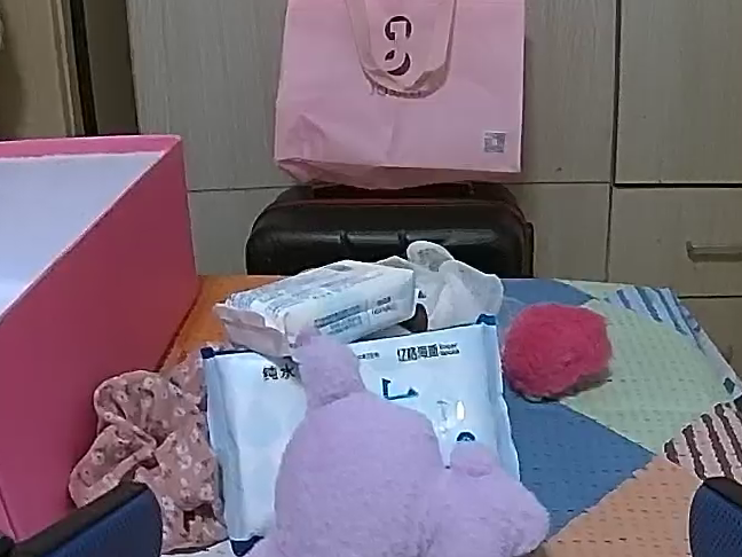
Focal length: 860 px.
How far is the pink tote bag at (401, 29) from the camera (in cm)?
112.4
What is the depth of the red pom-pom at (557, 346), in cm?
45.3
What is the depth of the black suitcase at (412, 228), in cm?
109.4
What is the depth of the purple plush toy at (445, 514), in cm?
31.4
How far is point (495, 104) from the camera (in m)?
1.05
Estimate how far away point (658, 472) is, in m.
0.39
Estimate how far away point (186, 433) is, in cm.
34.7
